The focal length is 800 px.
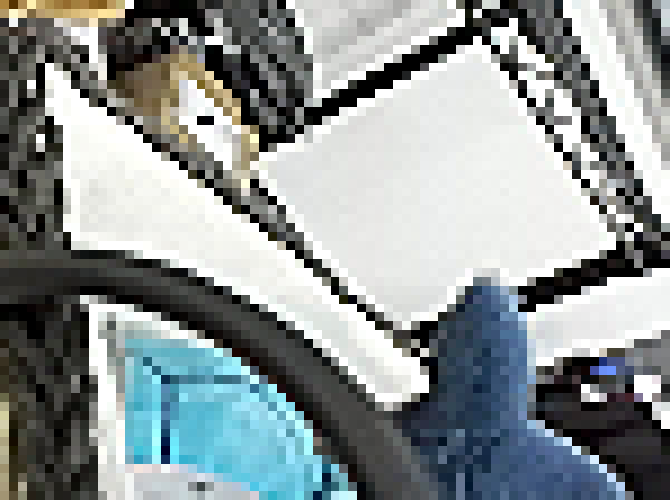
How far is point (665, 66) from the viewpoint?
1009 mm

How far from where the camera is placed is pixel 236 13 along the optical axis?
2.427ft

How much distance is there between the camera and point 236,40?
2.438 feet

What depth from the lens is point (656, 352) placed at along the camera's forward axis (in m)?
2.01

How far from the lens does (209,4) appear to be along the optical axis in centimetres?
71.2
